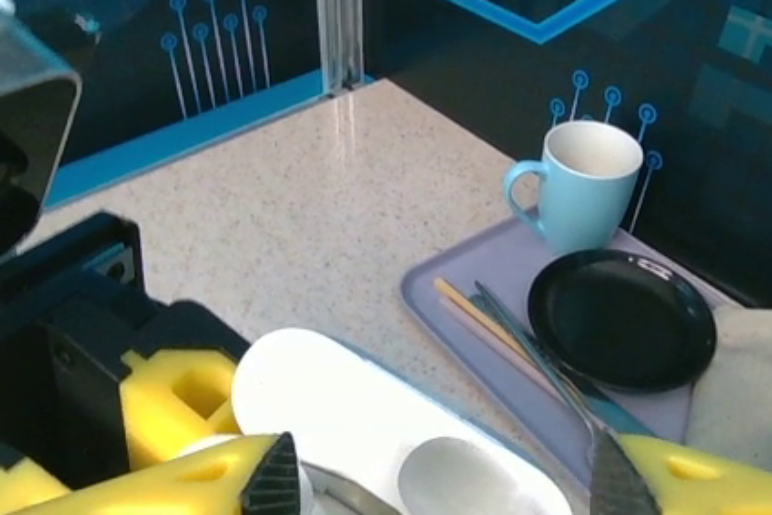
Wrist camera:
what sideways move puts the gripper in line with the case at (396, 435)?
0.7 centimeters to the left.
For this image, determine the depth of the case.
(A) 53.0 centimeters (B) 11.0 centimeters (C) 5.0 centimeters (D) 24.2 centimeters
(B) 11.0 centimeters
